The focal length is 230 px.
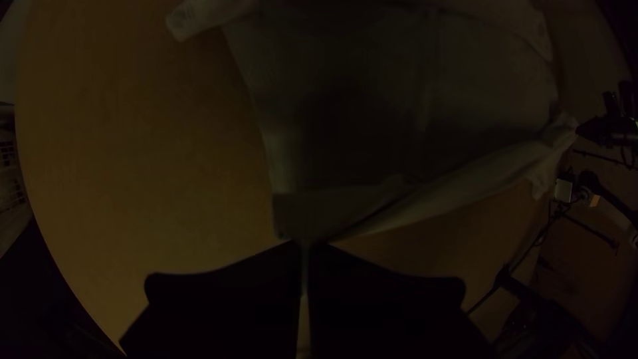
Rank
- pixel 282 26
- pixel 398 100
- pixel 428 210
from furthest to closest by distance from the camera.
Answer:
pixel 428 210, pixel 398 100, pixel 282 26

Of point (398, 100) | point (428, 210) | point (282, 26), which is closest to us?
point (282, 26)

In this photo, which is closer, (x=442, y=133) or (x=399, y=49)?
(x=399, y=49)

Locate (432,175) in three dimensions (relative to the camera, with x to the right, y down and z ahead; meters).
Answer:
(0.111, -0.005, 0.177)

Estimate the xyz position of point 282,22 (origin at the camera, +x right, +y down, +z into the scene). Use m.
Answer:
(-0.014, -0.104, 0.122)

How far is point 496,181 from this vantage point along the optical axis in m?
0.200

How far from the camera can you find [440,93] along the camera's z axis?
15.7 centimetres

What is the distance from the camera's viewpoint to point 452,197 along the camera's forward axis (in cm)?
18.8

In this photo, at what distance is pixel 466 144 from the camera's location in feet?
0.579

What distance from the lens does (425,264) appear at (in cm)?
21.6

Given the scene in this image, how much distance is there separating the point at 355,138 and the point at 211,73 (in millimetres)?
111

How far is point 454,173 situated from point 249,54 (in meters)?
0.198

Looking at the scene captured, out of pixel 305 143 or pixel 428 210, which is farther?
pixel 428 210

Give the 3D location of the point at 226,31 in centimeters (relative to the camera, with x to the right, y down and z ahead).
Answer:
(-5.4, -10.5, 12.8)

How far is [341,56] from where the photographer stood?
13.6 cm

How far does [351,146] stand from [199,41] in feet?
0.443

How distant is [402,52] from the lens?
0.142m

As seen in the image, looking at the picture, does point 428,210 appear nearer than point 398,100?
No

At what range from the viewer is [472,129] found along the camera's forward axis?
0.173 meters

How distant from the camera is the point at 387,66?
14.4cm

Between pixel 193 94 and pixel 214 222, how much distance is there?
0.308ft

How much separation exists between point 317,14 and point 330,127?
0.080 m

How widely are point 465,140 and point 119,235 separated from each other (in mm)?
320
